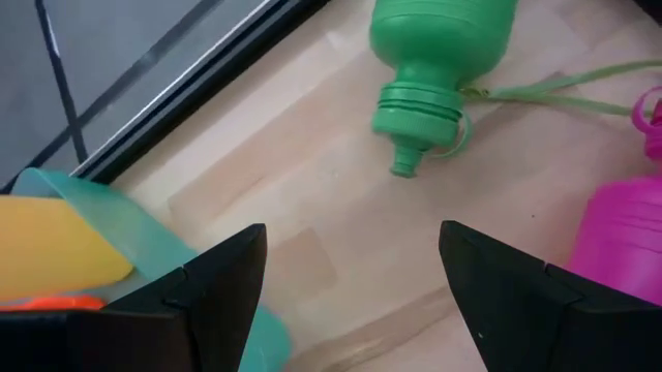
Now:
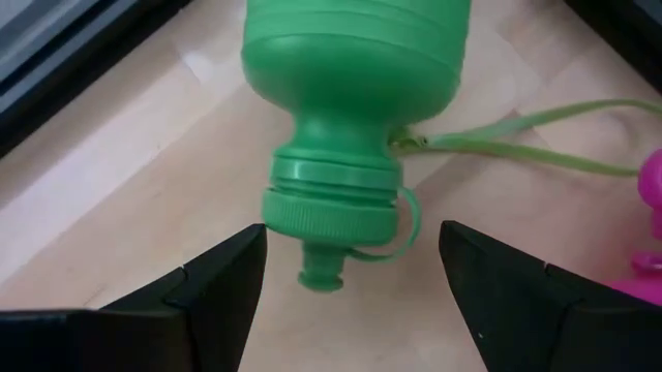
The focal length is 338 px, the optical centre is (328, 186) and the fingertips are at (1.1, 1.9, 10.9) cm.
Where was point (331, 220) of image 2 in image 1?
[414, 121]
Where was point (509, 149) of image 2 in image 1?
[550, 98]
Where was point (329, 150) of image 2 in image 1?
[417, 82]
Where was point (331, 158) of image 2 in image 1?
[418, 87]
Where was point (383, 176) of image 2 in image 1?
[449, 99]
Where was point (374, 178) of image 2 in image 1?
[444, 100]
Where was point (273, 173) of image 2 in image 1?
[380, 98]
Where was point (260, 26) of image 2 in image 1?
[381, 11]
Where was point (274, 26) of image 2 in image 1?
[390, 10]
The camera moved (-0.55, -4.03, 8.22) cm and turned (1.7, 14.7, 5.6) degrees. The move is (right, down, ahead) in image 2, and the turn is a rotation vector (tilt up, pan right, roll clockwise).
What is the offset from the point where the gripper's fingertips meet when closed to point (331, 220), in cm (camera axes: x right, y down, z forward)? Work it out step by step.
Match in image 1: (414, 121)
Lens distortion: small
With the camera's turn undone = (414, 121) rotated by (-1.7, -14.7, -5.6) degrees = (319, 129)
Disparity in y = 129 − 220 = -91 px
Pixels from centre = 129 − 186 = -57 px
Depth = (focal length × move down − pixels from centre × move ahead) ÷ disparity = (338 × (-4.03) − (-57) × 8.22) ÷ (-91) = (-1362.14 − (-468.54)) ÷ (-91) = -893.6 ÷ (-91) = 9.8 cm
Right of the camera = (x − centre x) × depth ÷ focal length = (331 − 328) × 9.8 ÷ 338 = 0.1 cm
Down from the camera = (y − centre y) × depth ÷ focal length = (220 − 186) × 9.8 ÷ 338 = 1.0 cm
Offset = (right, down, depth) − fingertips = (0.1, 1.0, 9.8) − (1.1, 1.9, 10.9) = (-1.0, -0.9, -1.1) cm
Between the fingers? maybe
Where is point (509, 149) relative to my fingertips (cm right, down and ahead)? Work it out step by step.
Match in image 1: (550, 98)
Lens distortion: small
With the camera's turn undone = (550, 98) rotated by (-1.7, -14.7, -5.6) degrees = (433, 103)
Disparity in x = 433 − 509 = -76 px
Pixels from centre = 433 − 328 = 105 px
Depth = (focal length × move right − pixels from centre × move ahead) ÷ disparity = (338 × (-0.55) − 105 × 8.22) ÷ (-76) = (-185.9 − 863.1) ÷ (-76) = -1049 ÷ (-76) = 13.8 cm
Right of the camera = (x − centre x) × depth ÷ focal length = (509 − 328) × 13.8 ÷ 338 = 7.4 cm
Down from the camera = (y − centre y) × depth ÷ focal length = (149 − 186) × 13.8 ÷ 338 = -1.5 cm
Offset = (right, down, depth) − fingertips = (7.4, -1.5, 13.8) − (1.1, 1.9, 10.9) = (6.3, -3.4, 2.9) cm
Between the fingers? no
